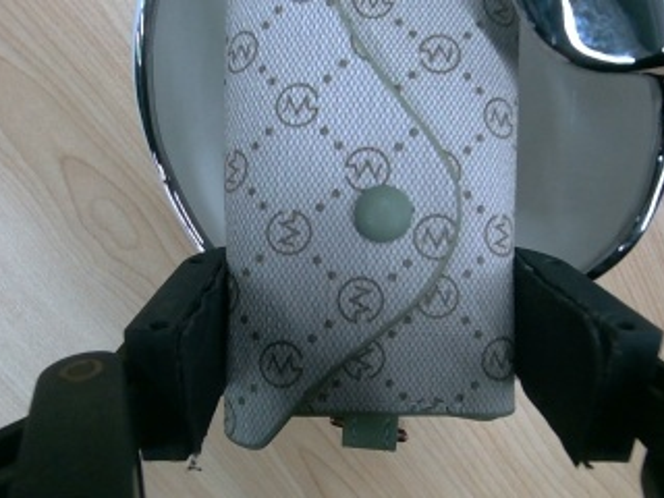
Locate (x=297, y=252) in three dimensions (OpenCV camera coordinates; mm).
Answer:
(-6, 1, 84)

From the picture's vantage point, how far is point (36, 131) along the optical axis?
0.176m

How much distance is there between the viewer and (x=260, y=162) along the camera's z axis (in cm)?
8.4

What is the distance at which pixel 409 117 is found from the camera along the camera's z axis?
8.3 cm

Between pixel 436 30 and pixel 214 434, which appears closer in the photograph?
pixel 436 30

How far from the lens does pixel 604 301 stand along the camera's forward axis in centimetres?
7.3

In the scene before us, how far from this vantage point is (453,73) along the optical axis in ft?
0.274

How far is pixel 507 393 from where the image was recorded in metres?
0.087

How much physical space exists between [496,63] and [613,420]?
6.4cm

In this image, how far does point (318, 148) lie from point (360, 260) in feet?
0.073

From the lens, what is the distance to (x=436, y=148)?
0.083m

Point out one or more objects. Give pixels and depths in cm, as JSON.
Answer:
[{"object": "grey pouch", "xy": [370, 208], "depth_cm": 8.3}]

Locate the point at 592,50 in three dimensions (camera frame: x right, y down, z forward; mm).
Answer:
(48, -37, 82)

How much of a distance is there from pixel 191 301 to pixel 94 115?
0.142 metres

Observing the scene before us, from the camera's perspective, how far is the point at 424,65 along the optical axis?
0.083 meters

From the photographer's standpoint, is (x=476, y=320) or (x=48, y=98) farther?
(x=48, y=98)

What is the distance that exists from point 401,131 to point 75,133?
152 mm

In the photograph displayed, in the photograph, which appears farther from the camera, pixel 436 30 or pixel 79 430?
pixel 436 30
